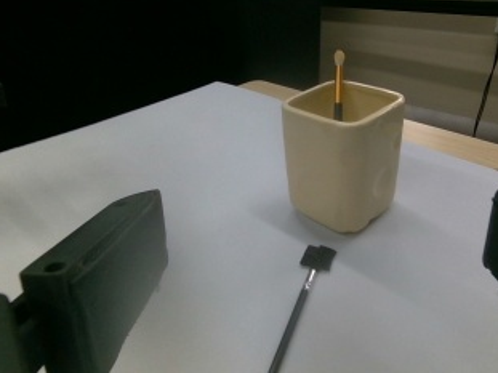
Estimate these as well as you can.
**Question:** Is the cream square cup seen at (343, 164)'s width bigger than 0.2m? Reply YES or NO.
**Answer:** NO.

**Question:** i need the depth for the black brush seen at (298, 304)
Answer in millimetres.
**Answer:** 251mm.

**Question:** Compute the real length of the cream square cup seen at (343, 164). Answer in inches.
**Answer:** 5.3in.

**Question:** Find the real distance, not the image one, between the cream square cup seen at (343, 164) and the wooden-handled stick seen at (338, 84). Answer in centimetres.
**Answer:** 9.4cm.

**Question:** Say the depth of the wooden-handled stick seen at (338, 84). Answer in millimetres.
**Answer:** 320mm.

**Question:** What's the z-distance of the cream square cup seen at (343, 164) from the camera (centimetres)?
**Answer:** 26.4cm.

